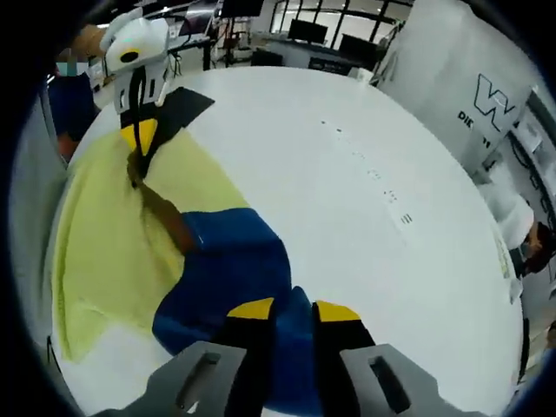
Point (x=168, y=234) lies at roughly 14.9cm from the camera.
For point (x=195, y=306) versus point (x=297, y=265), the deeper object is point (x=297, y=265).
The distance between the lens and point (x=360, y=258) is 18.9cm.
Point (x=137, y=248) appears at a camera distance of 13.3cm.
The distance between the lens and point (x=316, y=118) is 32.9cm.
